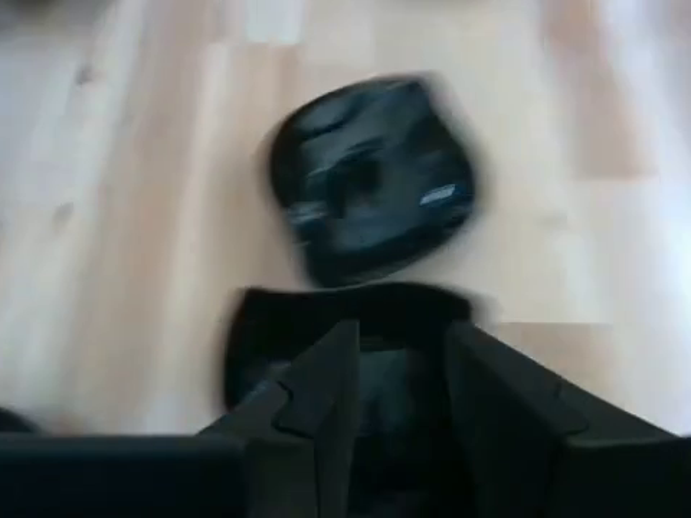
From where the camera stands, is the spot at pixel [341, 58] or the spot at pixel [647, 318] closer?
Options: the spot at pixel [341, 58] | the spot at pixel [647, 318]
the spot at pixel [647, 318]

Report the depth value at the spot at pixel [244, 416].
Options: 3.9 inches | 6.1 inches | 2.5 inches
2.5 inches

Check whether the spot at pixel [477, 438] lies at a greater depth than the spot at pixel [367, 443].
Options: Yes | No
No

From the camera, how far is the spot at pixel [413, 370]?
Options: 12.4 inches | 6.6 inches
6.6 inches

how far apart the spot at pixel [647, 318] and the spot at pixel [367, 443]
Options: 2.6 inches | 0.7 inches | 5.2 inches | 1.3 inches
5.2 inches

Estimate how far from the lens the spot at pixel [231, 220] is.
Options: 4.6 inches | 7.9 inches | 2.7 inches
7.9 inches

I'm wondering how far the spot at pixel [244, 416] is from the spot at pixel [231, 220].
Options: 5.8 inches | 3.2 inches | 10.7 inches
5.8 inches

how far apart the spot at pixel [413, 370] and the spot at pixel [341, 58]
Options: 6.5 inches | 1.5 inches | 3.1 inches | 13.5 inches
6.5 inches

